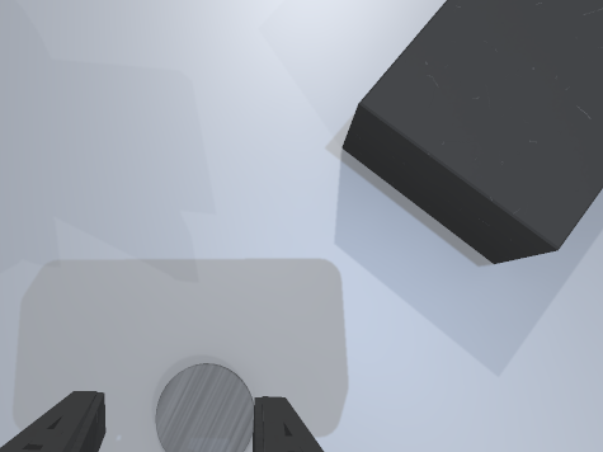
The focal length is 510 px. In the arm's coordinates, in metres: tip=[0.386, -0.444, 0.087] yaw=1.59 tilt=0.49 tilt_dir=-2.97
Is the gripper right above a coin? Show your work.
Coin: pixel (205, 418)
Where the gripper would land: (203, 390)
Error right in the picture ≈ 0.001 m
Error up in the picture ≈ -0.006 m
Picture right, in the arm's axes = (cos(yaw), sin(yaw)) = (cos(1.59), sin(1.59)) = (-0.019, 1.000)
Picture up, in the arm's axes = (-sin(yaw), cos(yaw)) = (-1.000, -0.019)
Move = error right · picture right + error up · picture up = 0.001 · (-0.019, 1.000) + (-0.006) · (-1.000, -0.019) = (0.006, 0.001) m
New position = tip + move = (0.386, -0.444) + (0.006, 0.001) = (0.392, -0.443) m
Length of the move = √(0.006² + 0.001²) = 0.006 m
Lined up (within 0.02 m)? 0.006 < 0.02, so yes
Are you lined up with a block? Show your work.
Block: pixel (530, 71)
Where the gripper would land: (203, 390)
Error right in the picture ≈ 0.068 m
Error up in the picture ≈ 0.068 m
Picture right, in the arm's axes = (cos(yaw), sin(yaw)) = (cos(1.59), sin(1.59)) = (-0.019, 1.000)
Picture up, in the arm's axes = (-sin(yaw), cos(yaw)) = (-1.000, -0.019)
Move = error right · picture right + error up · picture up = 0.068 · (-0.019, 1.000) + 0.068 · (-1.000, -0.019) = (-0.069, 0.067) m
New position = tip + move = (0.386, -0.444) + (-0.069, 0.067) = (0.317, -0.377) m
Length of the move = √((-0.069)² + 0.067²) = 0.096 m
Lined up (within 0.02 m)? 0.096 ≥ 0.02, so no
